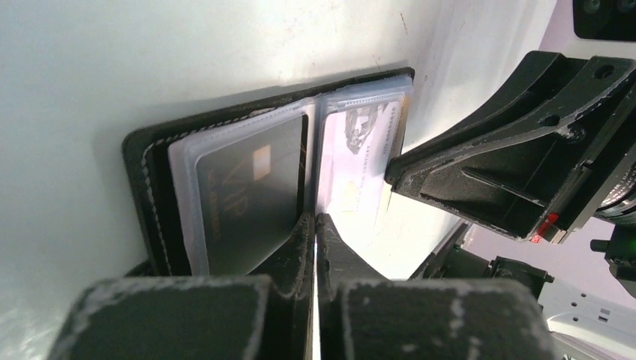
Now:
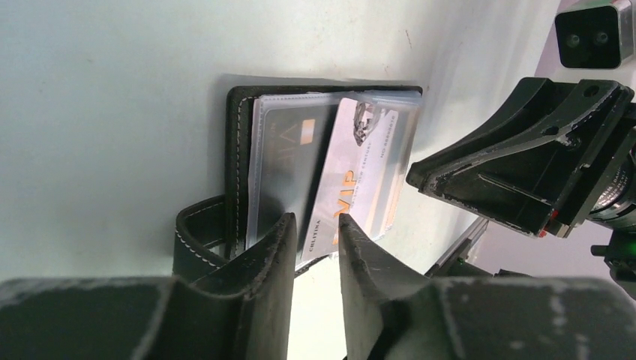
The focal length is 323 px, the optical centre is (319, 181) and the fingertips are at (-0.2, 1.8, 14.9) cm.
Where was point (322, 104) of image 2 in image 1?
[284, 121]
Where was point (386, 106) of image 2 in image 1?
[372, 103]
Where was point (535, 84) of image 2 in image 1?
[543, 60]
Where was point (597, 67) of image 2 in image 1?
[616, 39]
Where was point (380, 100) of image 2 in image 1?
[359, 97]
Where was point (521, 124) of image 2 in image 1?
[521, 111]
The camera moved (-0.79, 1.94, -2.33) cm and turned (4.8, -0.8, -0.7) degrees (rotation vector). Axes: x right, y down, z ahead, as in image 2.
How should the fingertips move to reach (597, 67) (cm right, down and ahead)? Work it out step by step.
Match in image 1: (616, 39)
Lens distortion: small
Without the rotation = (616, 39) rotated by (-4.8, 0.8, 0.7) degrees = (616, 72)
Shift in x = 616 − 597 = 19 px
Pixels from centre = 616 − 319 = 297 px
Depth = (focal length × move right − pixels from centre × move ahead) / shift = (323 × (-0.79) − 297 × (-2.33)) / 19 = (-255.17 − (-692.01)) / 19 = 436.84 / 19 = 23.0 cm
Right of the camera ≈ 20.0 cm
Down from the camera ≈ -8.2 cm
Offset = (right, down, depth) − fingertips = (20.0, -8.2, 23.0) − (-0.2, 1.8, 14.9) = (20.2, -10.0, 8.1) cm
Between the fingers? no
